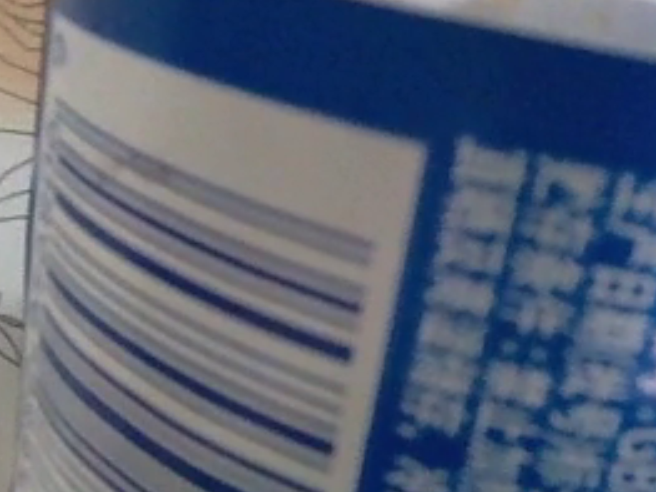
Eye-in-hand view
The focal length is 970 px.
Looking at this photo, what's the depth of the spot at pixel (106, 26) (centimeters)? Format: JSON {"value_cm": 5.8}
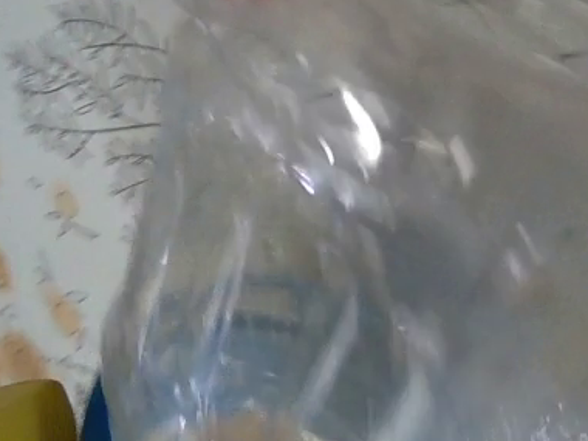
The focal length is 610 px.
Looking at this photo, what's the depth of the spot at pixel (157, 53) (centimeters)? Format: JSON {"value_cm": 13.9}
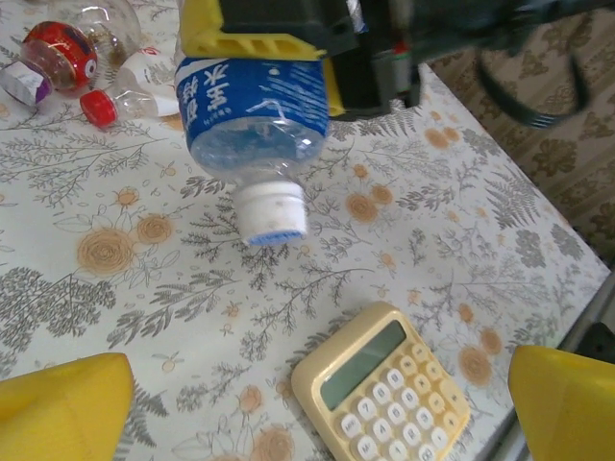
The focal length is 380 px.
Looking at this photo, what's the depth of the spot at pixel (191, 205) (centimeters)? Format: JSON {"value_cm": 34.6}
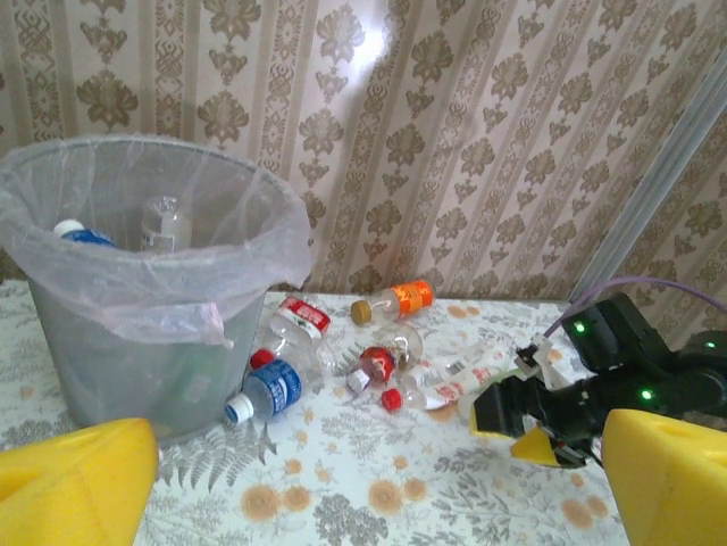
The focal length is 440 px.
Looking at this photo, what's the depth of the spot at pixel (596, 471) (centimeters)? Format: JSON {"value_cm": 64.1}
